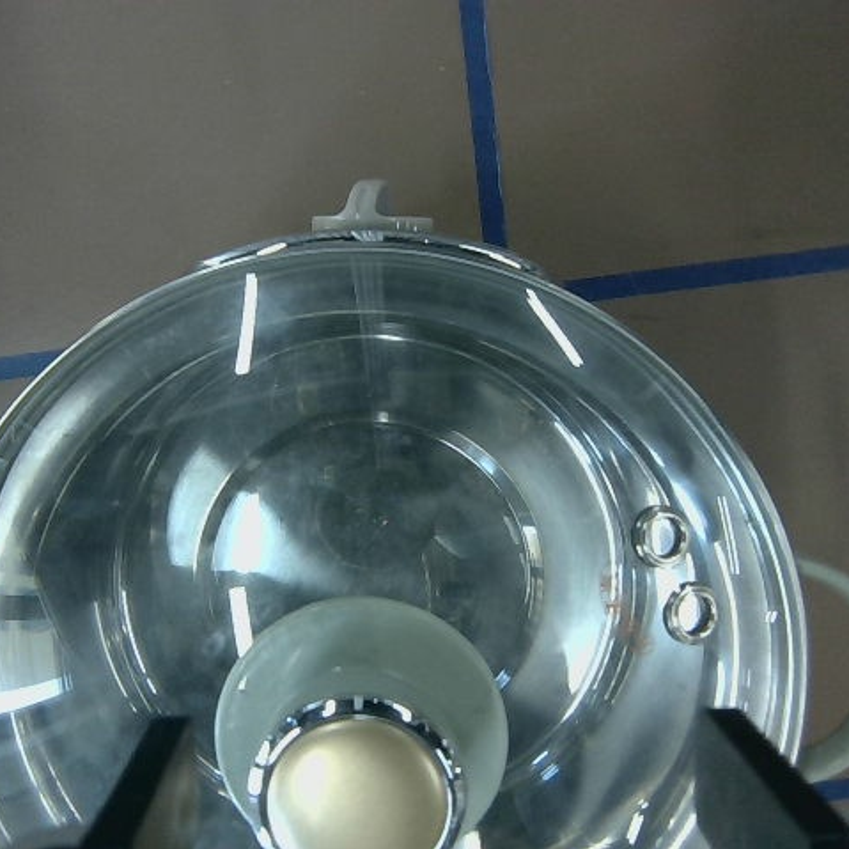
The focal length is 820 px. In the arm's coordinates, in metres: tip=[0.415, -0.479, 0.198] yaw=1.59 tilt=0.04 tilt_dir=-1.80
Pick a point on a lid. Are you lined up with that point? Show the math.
Lid: at (605, 514)
Spot straight below the gripper: (436, 679)
Offset right in the picture ≈ 0.053 m
Offset up in the picture ≈ 0.024 m
Picture right, in the arm's axes = (cos(yaw), sin(yaw)) = (cos(1.59), sin(1.59)) = (-0.019, 1.000)
Picture up, in the arm's axes = (-sin(yaw), cos(yaw)) = (-1.000, -0.019)
Move = offset right × picture right + offset up × picture up = 0.053 × (-0.019, 1.000) + 0.024 × (-1.000, -0.019) = (-0.025, 0.053) m
Goal = tip + move = (0.415, -0.479) + (-0.025, 0.053) = (0.390, -0.426) m
Distance to move = √((-0.025)² + 0.053²) = 0.059 m
Lined up (within 0.02 m)? 0.059 ≥ 0.02, so no
